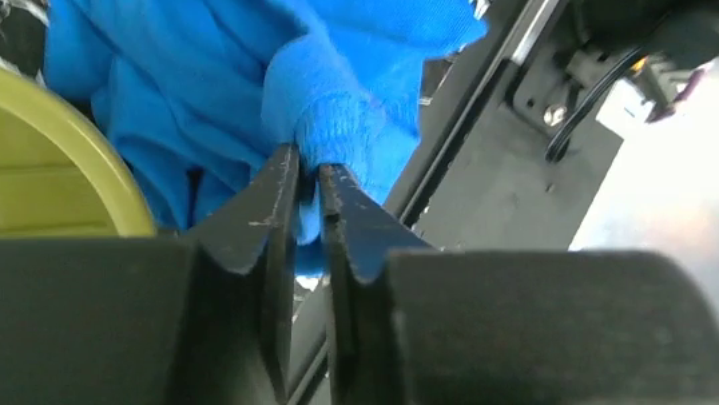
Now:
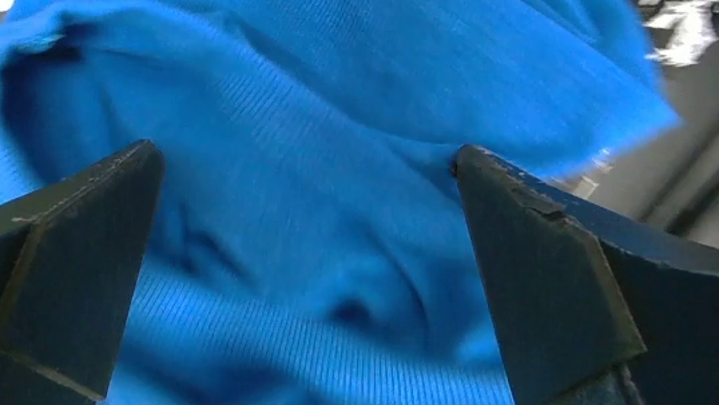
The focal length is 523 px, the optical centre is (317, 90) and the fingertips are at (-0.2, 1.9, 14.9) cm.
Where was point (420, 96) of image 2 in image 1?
[381, 16]
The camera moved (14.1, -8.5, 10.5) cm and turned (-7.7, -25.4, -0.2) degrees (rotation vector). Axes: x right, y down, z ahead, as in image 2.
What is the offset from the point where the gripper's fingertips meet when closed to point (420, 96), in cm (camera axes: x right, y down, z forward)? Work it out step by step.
In image 1: (381, 16)
Lens distortion: small
Without the rotation = (381, 16) rotated by (7.7, 25.4, 0.2) degrees = (656, -78)
Shift in x = 656 - 420 = 236 px
Pixels from centre = 656 - 317 = 339 px
Depth = (focal length * move right - pixels from centre * move ahead) / shift = (523 * 14.1 - 339 * 10.5) / 236 = (7374.3 - 3559.5) / 236 = 3814.8 / 236 = 16.2 cm
Right of the camera = (x - centre x) * depth / focal length = (420 - 317) * 16.2 / 523 = 3.2 cm
Down from the camera = (y - centre y) * depth / focal length = (96 - 90) * 16.2 / 523 = 0.2 cm
From the fingertips = (right, down, depth) - fingertips = (3.2, 0.2, 16.2) - (-0.2, 1.9, 14.9) = (3.4, -1.7, 1.3) cm
Is that point where the fingertips would close? no
